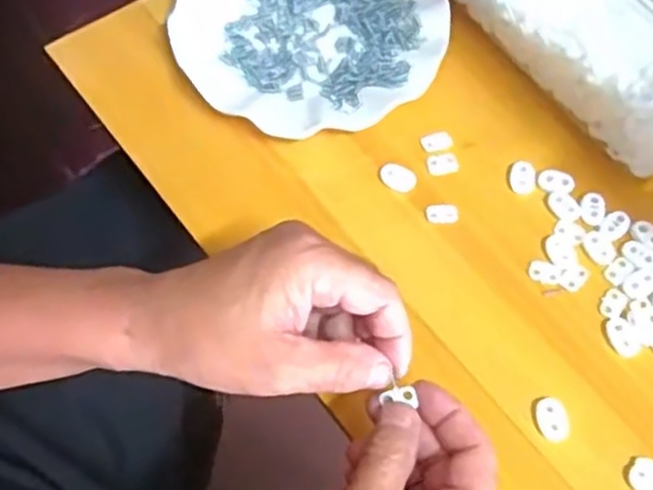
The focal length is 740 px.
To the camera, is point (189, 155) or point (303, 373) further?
point (189, 155)

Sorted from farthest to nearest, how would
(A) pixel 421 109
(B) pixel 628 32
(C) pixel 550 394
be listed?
(A) pixel 421 109 > (B) pixel 628 32 > (C) pixel 550 394

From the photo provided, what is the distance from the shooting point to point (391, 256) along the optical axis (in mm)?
453

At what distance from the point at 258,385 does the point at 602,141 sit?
0.28 m

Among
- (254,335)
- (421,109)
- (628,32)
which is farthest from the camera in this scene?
(421,109)

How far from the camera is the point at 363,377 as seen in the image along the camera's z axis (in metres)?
0.34

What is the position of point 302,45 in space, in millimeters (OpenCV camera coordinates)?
(-16, -139, 525)

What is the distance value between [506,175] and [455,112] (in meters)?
0.06

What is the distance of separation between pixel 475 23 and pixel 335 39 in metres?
0.10

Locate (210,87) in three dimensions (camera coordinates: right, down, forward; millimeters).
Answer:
(-75, -103, 500)

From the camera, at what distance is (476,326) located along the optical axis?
0.43m

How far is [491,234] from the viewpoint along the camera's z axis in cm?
45.5

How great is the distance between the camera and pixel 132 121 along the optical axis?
1.670 ft

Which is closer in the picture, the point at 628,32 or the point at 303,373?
the point at 303,373

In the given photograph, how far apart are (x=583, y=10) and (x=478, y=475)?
308 mm

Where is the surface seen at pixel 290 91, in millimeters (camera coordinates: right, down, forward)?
(-23, -103, 506)

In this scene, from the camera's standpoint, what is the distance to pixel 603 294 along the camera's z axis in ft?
1.42

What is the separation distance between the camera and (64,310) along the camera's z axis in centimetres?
33.8

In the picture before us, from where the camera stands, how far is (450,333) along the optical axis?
0.42m

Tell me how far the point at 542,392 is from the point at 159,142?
29.1 cm

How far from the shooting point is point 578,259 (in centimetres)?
44.3

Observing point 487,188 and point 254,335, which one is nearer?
point 254,335

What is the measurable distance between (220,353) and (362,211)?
173mm
